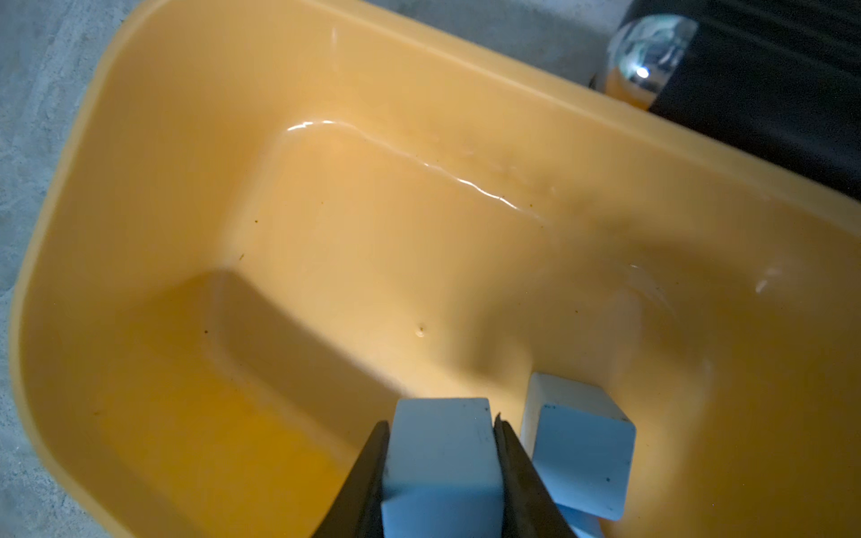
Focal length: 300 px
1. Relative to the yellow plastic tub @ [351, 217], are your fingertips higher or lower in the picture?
lower
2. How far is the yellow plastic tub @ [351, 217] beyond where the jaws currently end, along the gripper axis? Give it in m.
0.076
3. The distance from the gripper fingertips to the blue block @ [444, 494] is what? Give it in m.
0.032
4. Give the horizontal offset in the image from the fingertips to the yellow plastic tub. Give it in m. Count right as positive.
-0.042
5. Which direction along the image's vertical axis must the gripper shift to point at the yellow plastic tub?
up
